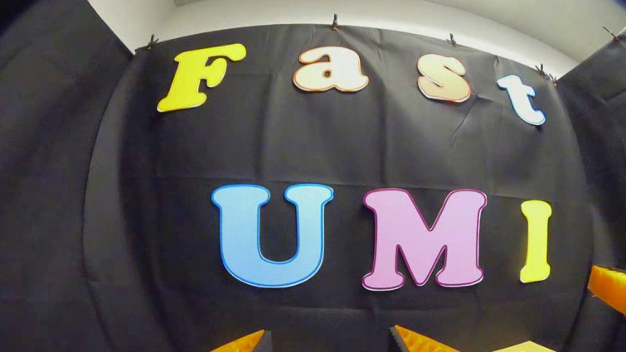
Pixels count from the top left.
Prompt: Looking at this photo, what's the depth of the spot at pixel 545,145 (mm)? Roughly is fine.
Response: 647 mm

Prompt: depth of the spot at pixel 376,57
(Unit: mm) Roughly is fine.
Response: 779 mm

Prompt: Report the depth value at the spot at pixel 546,150. (Unit: mm) Roughly is fine.
Response: 643 mm

Prompt: How far is the spot at pixel 206,89 away from the spot at pixel 427,306 (mm)? Roughly is fine.
Response: 1016 mm

Prompt: Out of the spot at pixel 180,197 and the spot at pixel 427,306, which one is the farther away?
Response: the spot at pixel 180,197

Prompt: is the spot at pixel 491,270 nearer to camera compared to the spot at pixel 206,89
Response: yes

Prompt: Please determine how far apart the spot at pixel 180,197 and the spot at pixel 546,150 are. (Unit: mm) Roughly is fine.
Response: 1206 mm

